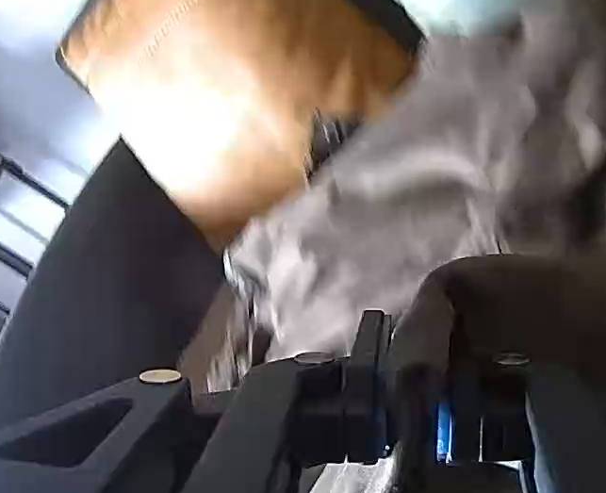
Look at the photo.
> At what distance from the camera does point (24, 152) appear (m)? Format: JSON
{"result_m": 1.379}
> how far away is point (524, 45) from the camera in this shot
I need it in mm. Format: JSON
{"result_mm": 474}
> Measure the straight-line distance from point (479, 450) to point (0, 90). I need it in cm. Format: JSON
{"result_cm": 137.4}
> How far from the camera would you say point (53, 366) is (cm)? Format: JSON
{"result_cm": 93.4}
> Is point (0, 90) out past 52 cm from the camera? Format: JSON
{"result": true}
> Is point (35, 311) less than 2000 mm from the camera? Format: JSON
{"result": true}
